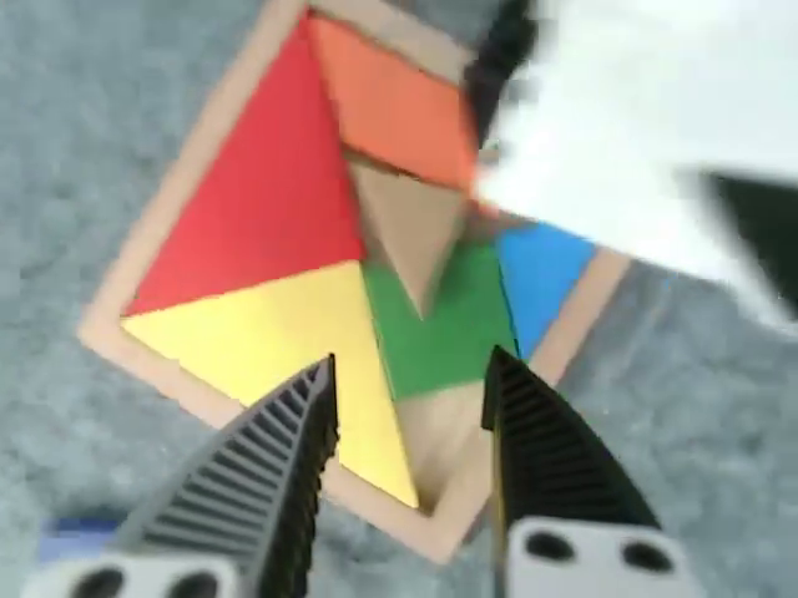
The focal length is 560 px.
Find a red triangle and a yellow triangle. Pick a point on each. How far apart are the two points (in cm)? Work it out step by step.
Red triangle: pixel (269, 214), depth: about 16.1 cm
Yellow triangle: pixel (245, 339), depth: about 16.1 cm
Gap in the image plane: about 3.6 cm
Depth gap = 16.1 - 16.1 = 0.0 cm
Straight-line distance = sqrt(gap in the image plane^2 + depth gap^2) = sqrt(3.6^2 + 0.0^2) = 3.6 cm
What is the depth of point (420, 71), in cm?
15.6
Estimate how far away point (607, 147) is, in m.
0.080
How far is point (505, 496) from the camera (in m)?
0.086
